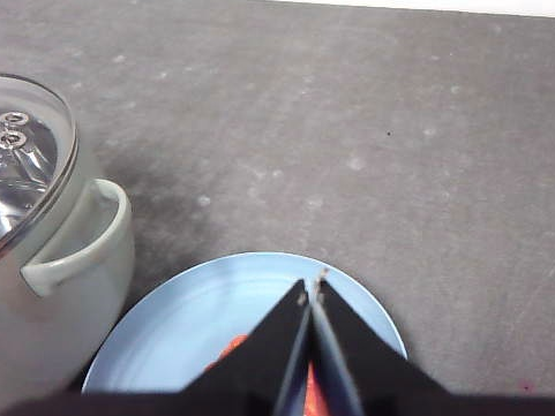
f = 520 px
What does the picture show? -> A gripper is over a light blue plate holding something red, next to a pale pot with a glass lid on a grey surface.
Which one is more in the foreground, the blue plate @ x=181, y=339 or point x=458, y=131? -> The blue plate @ x=181, y=339
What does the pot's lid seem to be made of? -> It seems to be clear glass with a metal rim.
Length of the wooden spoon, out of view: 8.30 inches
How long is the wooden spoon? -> 8.30 inches
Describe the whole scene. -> A mottled grey surface fills most of the view, with a pale, glass-lidded pot at the left edge. A light blue plate sits near the bottom with something orange-red on it, partly hidden by the dark gripper fingers in front.
